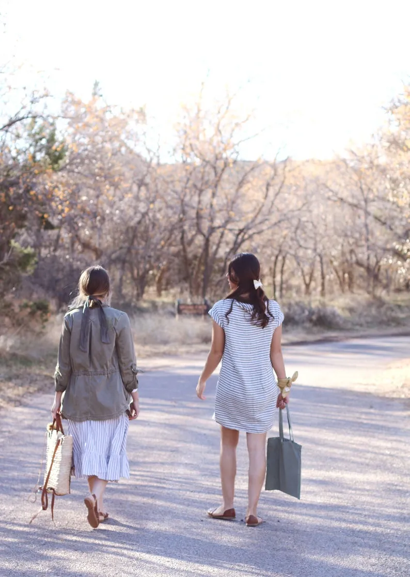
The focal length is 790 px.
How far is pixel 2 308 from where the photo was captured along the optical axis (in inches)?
742

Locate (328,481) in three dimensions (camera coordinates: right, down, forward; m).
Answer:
(1.07, 1.67, 6.86)

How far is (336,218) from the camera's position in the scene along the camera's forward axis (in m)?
49.6

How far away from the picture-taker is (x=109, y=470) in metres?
5.40

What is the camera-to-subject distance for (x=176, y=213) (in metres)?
32.9

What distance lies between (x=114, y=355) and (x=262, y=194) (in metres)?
33.0

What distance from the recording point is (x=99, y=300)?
17.8ft

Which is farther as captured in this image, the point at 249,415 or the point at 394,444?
the point at 394,444

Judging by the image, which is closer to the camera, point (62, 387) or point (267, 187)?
point (62, 387)

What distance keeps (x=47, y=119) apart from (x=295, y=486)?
13.8m

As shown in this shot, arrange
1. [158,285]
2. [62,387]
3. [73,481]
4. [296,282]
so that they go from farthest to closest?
[296,282] > [158,285] > [73,481] > [62,387]

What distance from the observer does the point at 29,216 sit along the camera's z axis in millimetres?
21516

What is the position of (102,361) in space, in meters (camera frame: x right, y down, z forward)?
(-0.69, 0.50, 5.36)

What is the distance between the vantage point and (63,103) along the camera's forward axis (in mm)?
22953

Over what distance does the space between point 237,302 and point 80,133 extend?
2074 cm

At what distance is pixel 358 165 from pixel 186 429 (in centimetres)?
3602

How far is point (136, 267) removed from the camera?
38.8 m

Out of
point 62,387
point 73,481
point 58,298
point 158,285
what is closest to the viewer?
point 62,387

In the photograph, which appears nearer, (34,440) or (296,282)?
(34,440)

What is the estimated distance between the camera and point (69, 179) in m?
23.0

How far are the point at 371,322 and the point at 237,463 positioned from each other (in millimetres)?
29619

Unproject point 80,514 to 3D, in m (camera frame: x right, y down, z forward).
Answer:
(-0.89, 1.62, 5.66)

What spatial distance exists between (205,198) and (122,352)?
94.9 ft
